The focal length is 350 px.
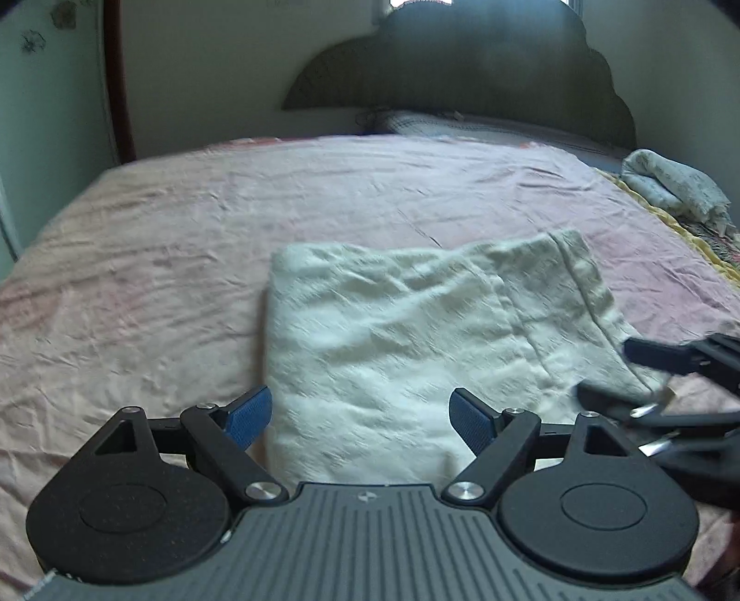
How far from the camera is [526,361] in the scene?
0.721 ft

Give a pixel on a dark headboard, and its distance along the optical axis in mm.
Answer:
[463, 79], 1277 mm

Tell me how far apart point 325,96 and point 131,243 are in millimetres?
1228

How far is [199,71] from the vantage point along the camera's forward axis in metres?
1.07

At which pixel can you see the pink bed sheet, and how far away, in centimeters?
(162, 259), 33.9 centimeters

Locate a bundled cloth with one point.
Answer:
(671, 185)

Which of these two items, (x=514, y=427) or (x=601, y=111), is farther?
(x=601, y=111)

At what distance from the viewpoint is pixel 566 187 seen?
587mm

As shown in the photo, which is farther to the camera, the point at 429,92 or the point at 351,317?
the point at 429,92

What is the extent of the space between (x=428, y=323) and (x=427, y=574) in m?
0.21

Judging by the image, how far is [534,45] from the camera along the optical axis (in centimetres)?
116.8

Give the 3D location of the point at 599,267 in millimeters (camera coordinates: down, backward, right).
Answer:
(-58, -376, 307)

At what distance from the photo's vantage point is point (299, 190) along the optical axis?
1.587 feet

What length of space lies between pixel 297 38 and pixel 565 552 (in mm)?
1591

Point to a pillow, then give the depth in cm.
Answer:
(463, 125), 115.8 cm

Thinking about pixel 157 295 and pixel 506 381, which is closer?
pixel 506 381

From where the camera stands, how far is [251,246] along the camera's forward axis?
367 mm

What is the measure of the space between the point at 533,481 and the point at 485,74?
174.5 cm

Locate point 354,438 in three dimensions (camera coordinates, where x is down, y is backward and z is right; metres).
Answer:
(0.064, -0.167, -0.005)

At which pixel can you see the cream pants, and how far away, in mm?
(416, 333), 234 mm

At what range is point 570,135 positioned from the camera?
147.3cm

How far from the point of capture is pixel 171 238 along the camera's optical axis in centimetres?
37.2
